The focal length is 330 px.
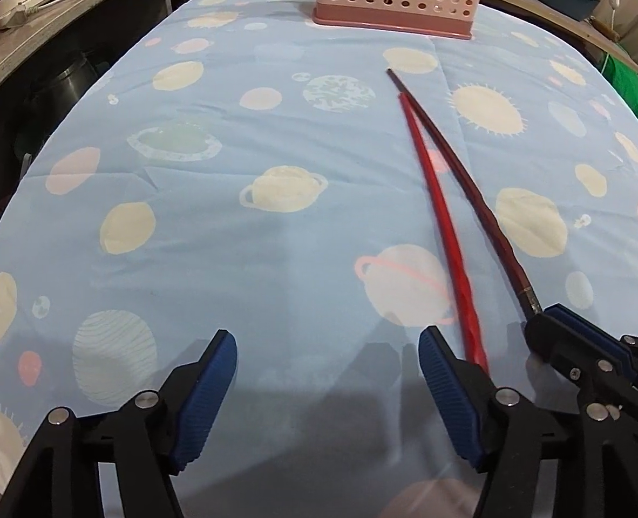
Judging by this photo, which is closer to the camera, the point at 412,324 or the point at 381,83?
the point at 412,324

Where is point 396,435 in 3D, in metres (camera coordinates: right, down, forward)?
(0.030, 0.070, 0.115)

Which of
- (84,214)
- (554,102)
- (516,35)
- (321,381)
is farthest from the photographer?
(516,35)

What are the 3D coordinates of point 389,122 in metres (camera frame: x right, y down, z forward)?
(0.046, -0.090, 0.203)

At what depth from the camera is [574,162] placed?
0.20 meters

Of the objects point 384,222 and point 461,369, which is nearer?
point 461,369

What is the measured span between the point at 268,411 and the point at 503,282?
0.12m

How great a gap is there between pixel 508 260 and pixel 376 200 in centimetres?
7.8

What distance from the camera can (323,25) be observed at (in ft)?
0.93

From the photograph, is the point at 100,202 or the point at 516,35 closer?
the point at 100,202

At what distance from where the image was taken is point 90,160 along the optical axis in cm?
18.2

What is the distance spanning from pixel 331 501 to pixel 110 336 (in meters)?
0.12

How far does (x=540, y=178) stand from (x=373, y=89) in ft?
0.45

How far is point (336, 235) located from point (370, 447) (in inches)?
3.82

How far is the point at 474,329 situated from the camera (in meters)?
0.13

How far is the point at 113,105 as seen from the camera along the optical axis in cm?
21.3

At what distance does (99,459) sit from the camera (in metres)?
0.06

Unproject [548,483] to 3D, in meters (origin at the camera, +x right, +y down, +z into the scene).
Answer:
(0.104, 0.105, 0.097)

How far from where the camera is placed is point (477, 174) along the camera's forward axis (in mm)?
184

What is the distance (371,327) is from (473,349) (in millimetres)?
47

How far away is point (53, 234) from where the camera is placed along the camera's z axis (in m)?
0.15

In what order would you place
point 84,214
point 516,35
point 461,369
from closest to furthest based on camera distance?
1. point 461,369
2. point 84,214
3. point 516,35

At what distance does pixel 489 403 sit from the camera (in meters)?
0.07
